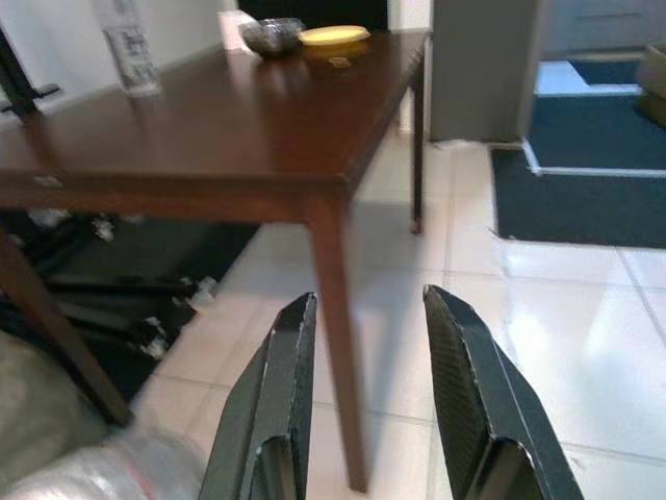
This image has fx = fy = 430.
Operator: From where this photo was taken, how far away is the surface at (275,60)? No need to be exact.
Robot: 1039 mm
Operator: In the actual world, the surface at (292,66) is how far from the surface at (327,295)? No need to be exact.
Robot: 633 mm
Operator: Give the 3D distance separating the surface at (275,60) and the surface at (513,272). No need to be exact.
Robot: 931 mm
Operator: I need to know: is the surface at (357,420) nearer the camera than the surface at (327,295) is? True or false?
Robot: False
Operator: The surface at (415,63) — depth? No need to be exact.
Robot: 895 mm
